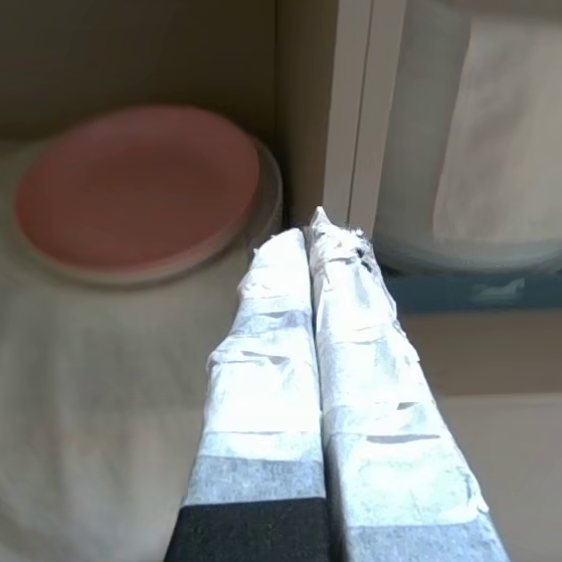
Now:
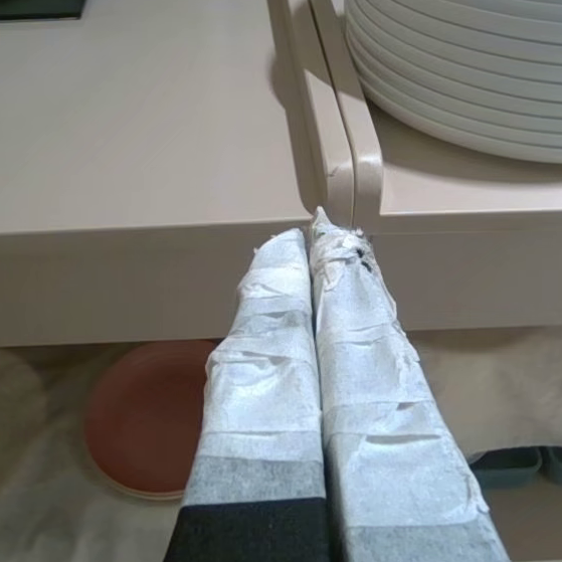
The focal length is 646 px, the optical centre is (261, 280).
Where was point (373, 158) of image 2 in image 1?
out of view
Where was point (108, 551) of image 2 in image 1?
[42, 363]
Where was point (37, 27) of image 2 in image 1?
out of view
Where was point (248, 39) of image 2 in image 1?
out of view
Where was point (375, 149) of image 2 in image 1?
out of view
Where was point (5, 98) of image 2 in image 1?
out of view
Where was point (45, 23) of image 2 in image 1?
out of view
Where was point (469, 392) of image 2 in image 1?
out of view
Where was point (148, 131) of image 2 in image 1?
out of view
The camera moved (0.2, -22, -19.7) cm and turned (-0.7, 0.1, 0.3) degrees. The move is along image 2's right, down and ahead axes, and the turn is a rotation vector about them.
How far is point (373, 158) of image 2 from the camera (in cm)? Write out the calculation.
Match in image 1: out of view, so can't triangulate
Depth ~ 32.0 cm
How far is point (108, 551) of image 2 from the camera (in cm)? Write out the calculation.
Match in image 1: (42, 363)
Lens distortion: small
Corrected for the turn = (42, 363) rotated by (0.7, -0.1, -0.3) degrees = (41, 356)
Parallax in y = 356 - 551 = -195 px
Pixels from centre = 356 - 280 = 76 px
Depth = (focal length * move down - pixels from centre * move ahead) / parallax = (646 * (-22) - 76 * (-19.7)) / (-195) = (-14212 - (-1497.2)) / (-195) = -12714.8 / (-195) = 65.2 cm
